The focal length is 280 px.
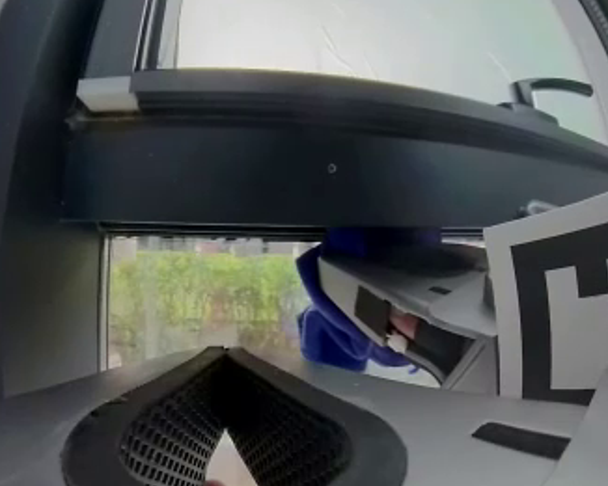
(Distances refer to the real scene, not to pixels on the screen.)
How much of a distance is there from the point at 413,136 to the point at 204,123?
0.138 meters

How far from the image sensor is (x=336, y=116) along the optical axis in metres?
0.166

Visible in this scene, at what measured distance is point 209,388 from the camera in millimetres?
97

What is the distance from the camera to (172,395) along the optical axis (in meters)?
0.072

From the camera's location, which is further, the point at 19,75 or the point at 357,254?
the point at 357,254

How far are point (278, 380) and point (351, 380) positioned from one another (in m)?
0.023

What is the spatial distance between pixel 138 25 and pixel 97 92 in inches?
2.20

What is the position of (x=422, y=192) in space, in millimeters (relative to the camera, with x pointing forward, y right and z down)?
(185, 79, -31)

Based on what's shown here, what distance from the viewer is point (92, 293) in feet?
0.571

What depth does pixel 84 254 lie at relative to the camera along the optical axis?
158 millimetres

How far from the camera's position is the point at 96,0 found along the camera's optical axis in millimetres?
111

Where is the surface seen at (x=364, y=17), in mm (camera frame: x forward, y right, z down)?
(262, 84, -245)

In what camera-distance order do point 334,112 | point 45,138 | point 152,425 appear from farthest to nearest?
point 334,112 → point 45,138 → point 152,425

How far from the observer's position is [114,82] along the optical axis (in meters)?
0.116

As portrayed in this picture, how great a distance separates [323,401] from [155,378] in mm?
51

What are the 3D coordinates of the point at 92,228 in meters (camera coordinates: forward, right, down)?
(0.167, -0.154, -0.007)

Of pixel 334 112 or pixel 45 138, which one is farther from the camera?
pixel 334 112

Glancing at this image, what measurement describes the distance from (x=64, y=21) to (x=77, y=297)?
0.605 ft

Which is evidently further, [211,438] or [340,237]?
[340,237]

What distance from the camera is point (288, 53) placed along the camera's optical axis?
0.783 ft

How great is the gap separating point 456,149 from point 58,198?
26.6 centimetres

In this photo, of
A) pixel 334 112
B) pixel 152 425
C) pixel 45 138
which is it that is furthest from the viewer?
pixel 334 112

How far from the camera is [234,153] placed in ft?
0.498
